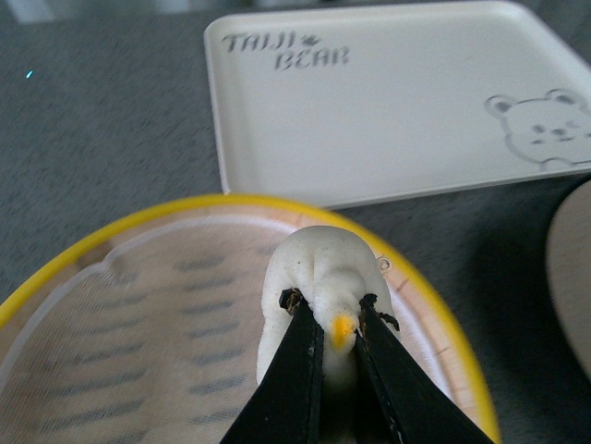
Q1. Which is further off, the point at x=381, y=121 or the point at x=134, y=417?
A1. The point at x=381, y=121 is farther.

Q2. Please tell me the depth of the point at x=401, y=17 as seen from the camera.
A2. Roughly 464 millimeters from the viewpoint.

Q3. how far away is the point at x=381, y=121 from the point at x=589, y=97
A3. It comes to 228 millimeters.

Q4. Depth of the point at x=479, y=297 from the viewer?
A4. Around 240 millimeters.

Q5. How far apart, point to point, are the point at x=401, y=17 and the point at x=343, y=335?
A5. roughly 499 millimeters

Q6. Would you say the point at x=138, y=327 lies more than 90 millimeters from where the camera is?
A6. Yes

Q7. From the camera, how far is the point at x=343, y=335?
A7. Close to 78 millimeters.

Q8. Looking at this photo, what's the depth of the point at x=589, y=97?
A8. 375 millimeters from the camera.

